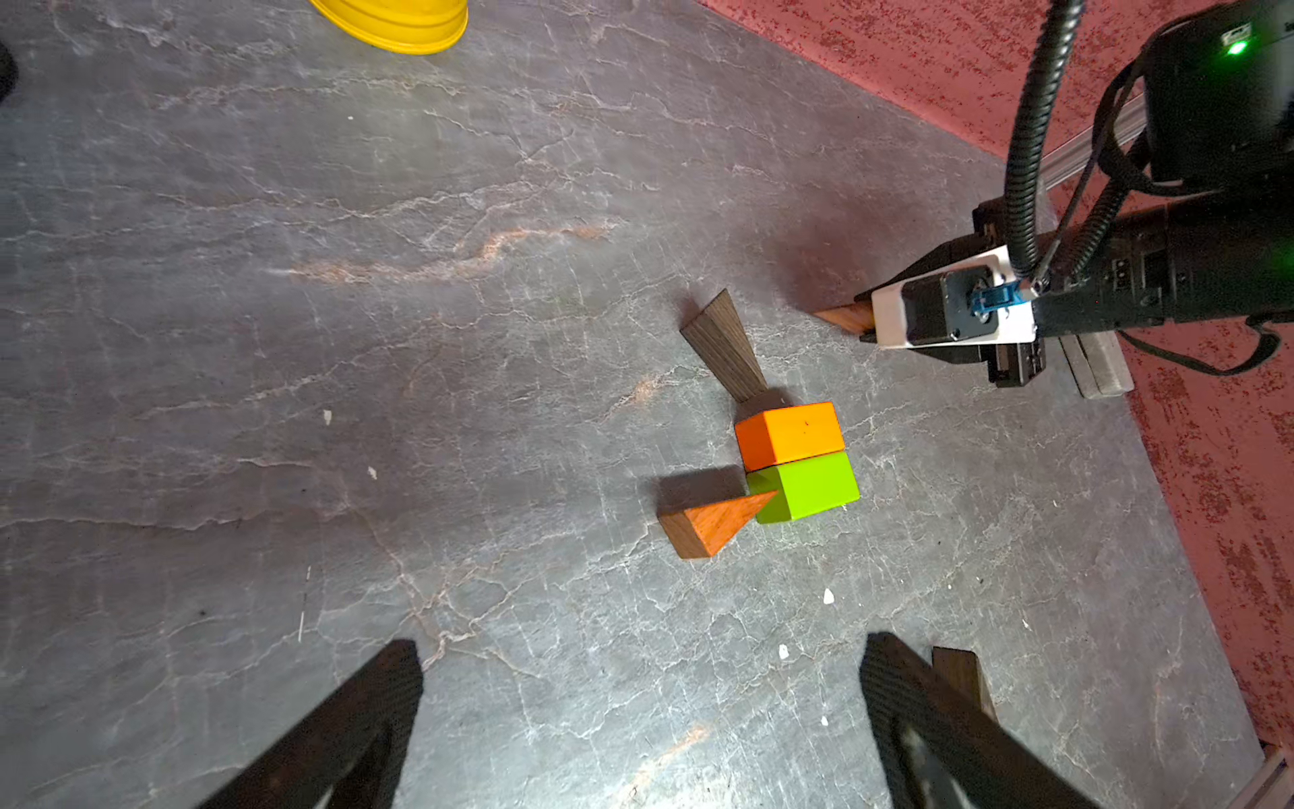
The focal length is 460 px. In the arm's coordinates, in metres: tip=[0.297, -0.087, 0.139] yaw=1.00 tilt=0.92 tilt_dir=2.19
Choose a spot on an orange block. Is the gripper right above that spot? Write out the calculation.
Orange block: at (788, 433)
Spot straight below the gripper: (514, 621)
Error right in the image ≈ 0.146 m
Error up in the image ≈ 0.093 m
Image right, in the arm's axes = (cos(yaw), sin(yaw)) = (cos(1.00), sin(1.00)) = (0.540, 0.841)
Image up, in the arm's axes = (-sin(yaw), cos(yaw)) = (-0.841, 0.540)
Move = error right × image right + error up × image up = 0.146 × (0.540, 0.841) + 0.093 × (-0.841, 0.540) = (0.001, 0.173) m
New position = tip + move = (0.297, -0.087) + (0.001, 0.173) = (0.298, 0.086) m
Distance to move = √(0.001² + 0.173²) = 0.173 m
Lined up (within 0.02 m)? 0.173 ≥ 0.02, so no
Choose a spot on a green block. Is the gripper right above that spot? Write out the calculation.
Green block: at (815, 484)
Spot straight below the gripper: (514, 621)
Error right in the image ≈ 0.163 m
Error up in the image ≈ 0.066 m
Image right, in the arm's axes = (cos(yaw), sin(yaw)) = (cos(1.00), sin(1.00)) = (0.540, 0.841)
Image up, in the arm's axes = (-sin(yaw), cos(yaw)) = (-0.841, 0.540)
Move = error right × image right + error up × image up = 0.163 × (0.540, 0.841) + 0.066 × (-0.841, 0.540) = (0.033, 0.173) m
New position = tip + move = (0.297, -0.087) + (0.033, 0.173) = (0.330, 0.086) m
Distance to move = √(0.033² + 0.173²) = 0.176 m
Lined up (within 0.02 m)? 0.176 ≥ 0.02, so no
